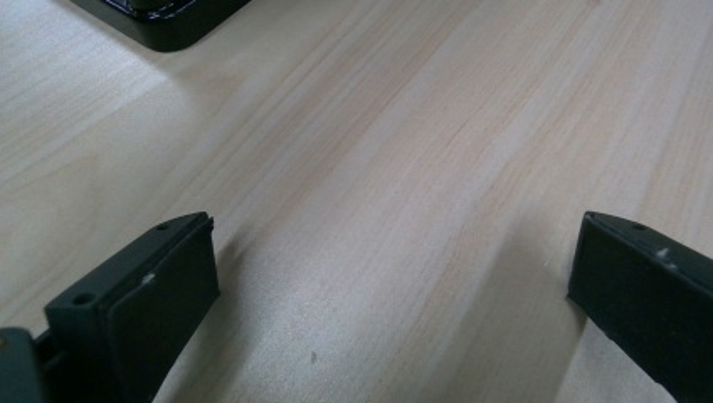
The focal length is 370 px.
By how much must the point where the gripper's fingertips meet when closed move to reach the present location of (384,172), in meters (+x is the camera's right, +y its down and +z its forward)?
(-0.001, -0.017, 0.000)

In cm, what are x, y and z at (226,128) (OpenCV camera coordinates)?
(-4.3, -2.4, 12.1)

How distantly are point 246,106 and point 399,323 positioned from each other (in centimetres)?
8.6

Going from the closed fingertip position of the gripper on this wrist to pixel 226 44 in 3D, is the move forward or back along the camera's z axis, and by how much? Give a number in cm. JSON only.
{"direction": "forward", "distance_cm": 2.4}

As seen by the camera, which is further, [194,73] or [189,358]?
[194,73]

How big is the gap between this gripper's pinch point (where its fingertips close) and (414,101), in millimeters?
45

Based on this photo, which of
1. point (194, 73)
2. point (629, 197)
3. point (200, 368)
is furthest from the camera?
point (194, 73)

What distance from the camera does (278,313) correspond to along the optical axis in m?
0.095

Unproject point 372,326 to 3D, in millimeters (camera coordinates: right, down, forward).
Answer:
(4, 32, 94)

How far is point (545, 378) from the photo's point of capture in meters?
0.088

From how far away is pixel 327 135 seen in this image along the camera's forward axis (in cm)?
12.0

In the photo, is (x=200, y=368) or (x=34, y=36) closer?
(x=200, y=368)

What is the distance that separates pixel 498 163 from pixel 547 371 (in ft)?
0.197

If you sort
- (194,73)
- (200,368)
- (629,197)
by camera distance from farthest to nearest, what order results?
(194,73)
(629,197)
(200,368)

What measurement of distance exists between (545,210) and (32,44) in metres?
0.192

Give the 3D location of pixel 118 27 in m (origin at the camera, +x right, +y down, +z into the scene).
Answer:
(-0.092, -0.067, 0.139)

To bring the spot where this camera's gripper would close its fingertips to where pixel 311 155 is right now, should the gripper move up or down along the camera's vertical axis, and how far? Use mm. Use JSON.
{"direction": "up", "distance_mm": 22}

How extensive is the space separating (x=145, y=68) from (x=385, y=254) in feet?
0.364

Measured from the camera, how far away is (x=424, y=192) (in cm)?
11.1

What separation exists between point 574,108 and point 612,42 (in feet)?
0.130

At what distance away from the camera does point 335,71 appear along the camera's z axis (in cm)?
13.2

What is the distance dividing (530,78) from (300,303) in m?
0.111

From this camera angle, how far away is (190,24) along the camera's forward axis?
133mm

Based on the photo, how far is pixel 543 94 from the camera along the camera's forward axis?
128 millimetres

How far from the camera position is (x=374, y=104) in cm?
12.5

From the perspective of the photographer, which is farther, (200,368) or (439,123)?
(439,123)

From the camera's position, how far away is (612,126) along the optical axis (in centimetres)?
12.1
